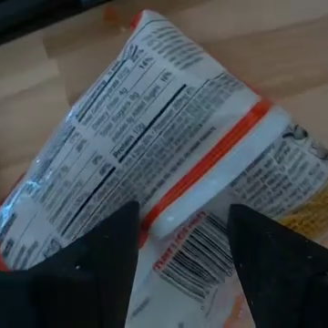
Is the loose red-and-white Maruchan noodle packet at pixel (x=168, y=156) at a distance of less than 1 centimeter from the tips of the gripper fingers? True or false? false
